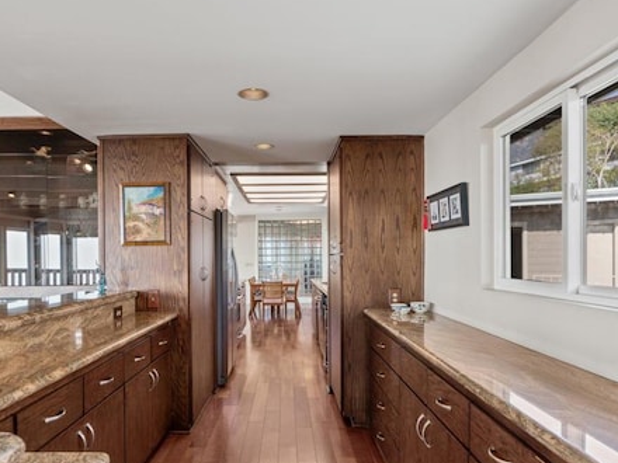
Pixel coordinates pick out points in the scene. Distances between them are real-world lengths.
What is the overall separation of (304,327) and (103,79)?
19.7 ft

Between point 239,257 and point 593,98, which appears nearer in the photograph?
point 593,98

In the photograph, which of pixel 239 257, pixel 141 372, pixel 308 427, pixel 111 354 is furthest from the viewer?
pixel 239 257

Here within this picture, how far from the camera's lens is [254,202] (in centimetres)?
823

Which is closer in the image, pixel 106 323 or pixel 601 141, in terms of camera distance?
pixel 601 141

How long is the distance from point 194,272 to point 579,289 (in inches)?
102

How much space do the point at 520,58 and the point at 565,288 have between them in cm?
107

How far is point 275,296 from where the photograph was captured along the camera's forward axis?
8.89m

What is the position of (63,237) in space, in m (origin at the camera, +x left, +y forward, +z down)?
(2.30, 3.78, 0.06)

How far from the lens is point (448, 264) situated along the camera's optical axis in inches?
111

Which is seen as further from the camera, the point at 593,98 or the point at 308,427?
the point at 308,427

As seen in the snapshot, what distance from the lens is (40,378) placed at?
4.64ft

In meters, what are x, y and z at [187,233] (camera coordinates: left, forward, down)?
(0.95, 3.17, 0.02)

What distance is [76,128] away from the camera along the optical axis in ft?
9.80

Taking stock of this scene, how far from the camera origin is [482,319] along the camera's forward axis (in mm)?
2318

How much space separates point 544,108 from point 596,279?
81cm

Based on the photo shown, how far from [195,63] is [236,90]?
350 millimetres

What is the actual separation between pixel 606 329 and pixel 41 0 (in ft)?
7.58

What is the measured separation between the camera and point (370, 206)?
325 centimetres

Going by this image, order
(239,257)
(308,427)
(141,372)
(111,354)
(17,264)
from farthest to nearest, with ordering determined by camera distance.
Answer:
(239,257), (17,264), (308,427), (141,372), (111,354)

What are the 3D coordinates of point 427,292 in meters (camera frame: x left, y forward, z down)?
(-0.90, 3.17, 0.47)

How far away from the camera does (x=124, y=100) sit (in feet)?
8.16

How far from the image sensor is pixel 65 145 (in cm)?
382
